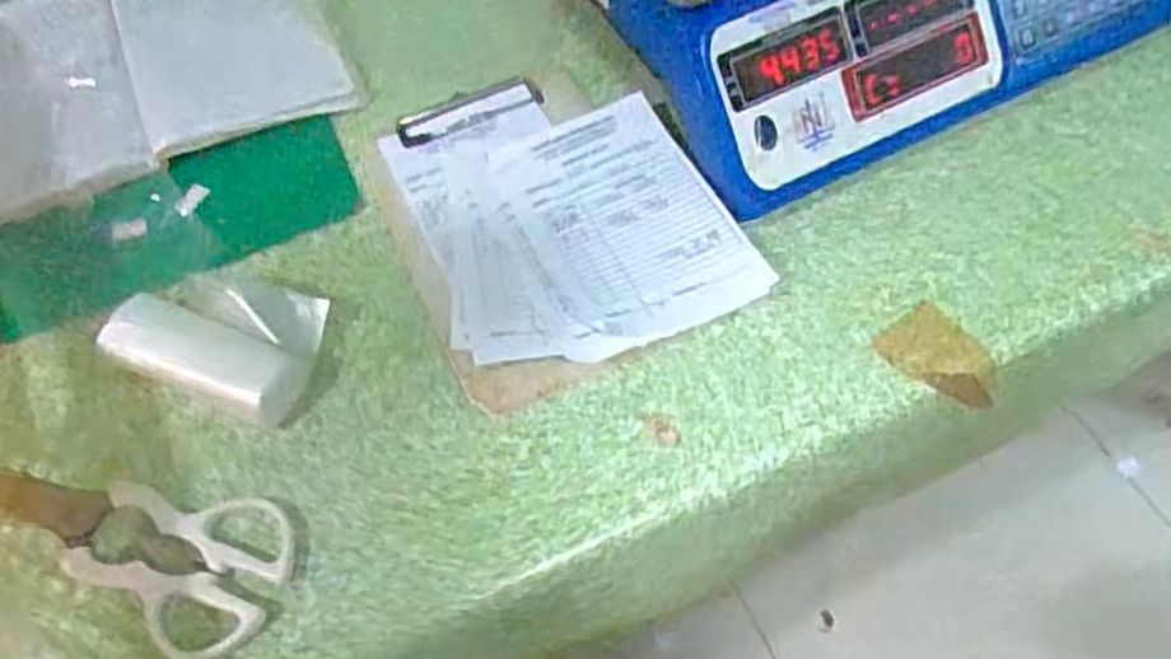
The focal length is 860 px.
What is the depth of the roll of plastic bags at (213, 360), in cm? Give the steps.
Edge pixels: (114, 309), (313, 372)
Actual size ≈ 11.6 cm
Size in pixels = √((313 − 114)² + (372 − 309)²) = 209 px
Distance from the camera = focal length × actual size / size in pixels = 860 × 11.6 / 209 = 47.7 cm
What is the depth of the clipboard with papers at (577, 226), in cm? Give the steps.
Edge pixels: (425, 300), (702, 175)
Actual size ≈ 18.1 cm
Size in pixels = √((702 − 425)² + (300 − 175)²) = 304 px
Distance from the camera = focal length × actual size / size in pixels = 860 × 18.1 / 304 = 51.2 cm
